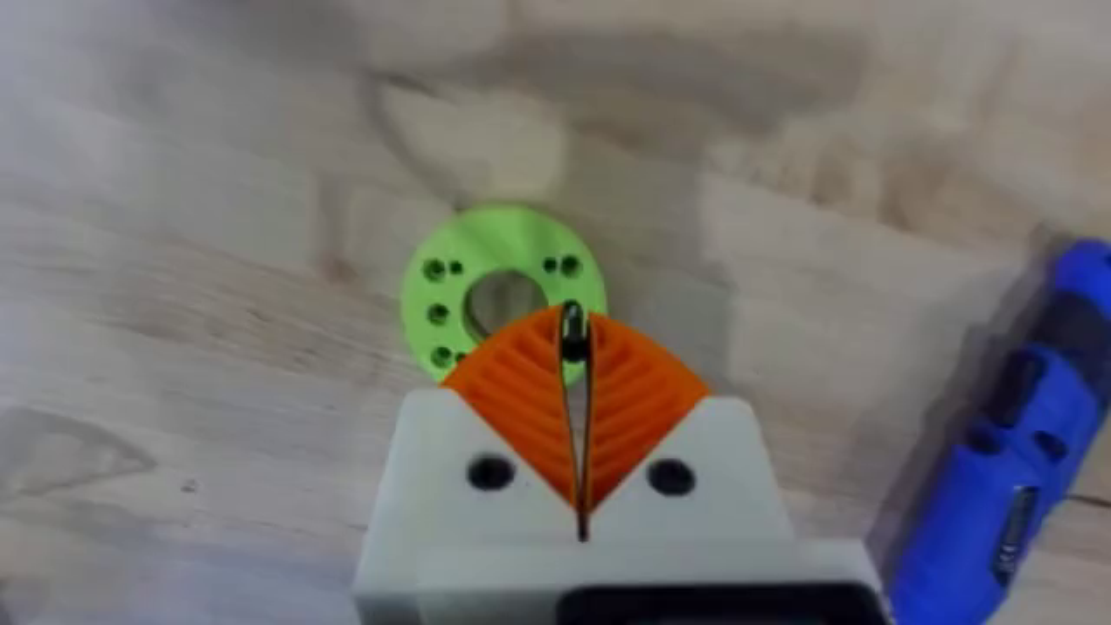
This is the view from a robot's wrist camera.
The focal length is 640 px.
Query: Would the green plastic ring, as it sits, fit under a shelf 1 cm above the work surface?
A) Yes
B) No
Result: B
